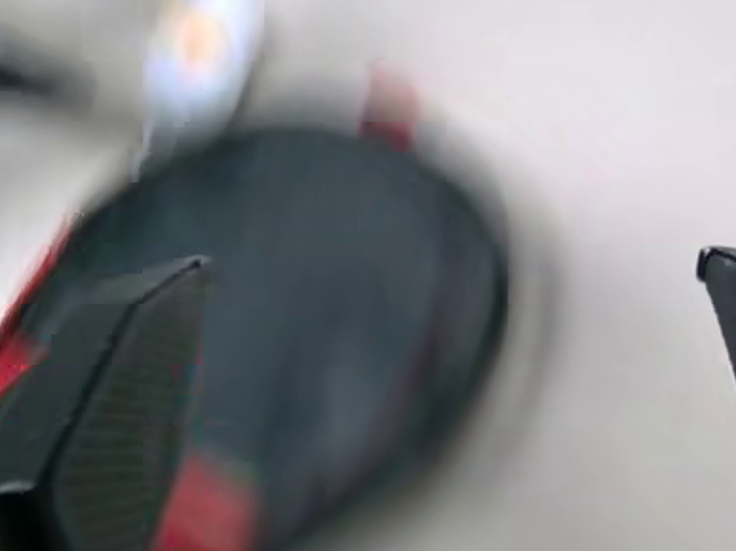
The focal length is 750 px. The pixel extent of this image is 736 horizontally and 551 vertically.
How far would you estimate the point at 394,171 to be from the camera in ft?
0.89

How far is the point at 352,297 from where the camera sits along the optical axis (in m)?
0.25

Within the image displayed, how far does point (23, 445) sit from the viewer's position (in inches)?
2.52

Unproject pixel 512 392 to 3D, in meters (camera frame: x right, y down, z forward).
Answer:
(0.046, 0.037, 0.240)

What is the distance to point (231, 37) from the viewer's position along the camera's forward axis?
1.100ft

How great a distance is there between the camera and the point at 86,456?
0.07 metres

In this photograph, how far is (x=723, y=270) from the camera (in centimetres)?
10.2

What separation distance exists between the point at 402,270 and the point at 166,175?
10.5 centimetres

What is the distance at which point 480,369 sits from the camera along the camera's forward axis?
0.765 ft

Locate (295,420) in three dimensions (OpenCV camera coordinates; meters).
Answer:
(-0.021, 0.043, 0.226)

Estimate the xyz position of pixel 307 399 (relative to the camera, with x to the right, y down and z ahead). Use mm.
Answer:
(-18, 37, 229)

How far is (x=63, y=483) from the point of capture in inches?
2.51

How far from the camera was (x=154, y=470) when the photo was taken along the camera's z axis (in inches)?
3.32
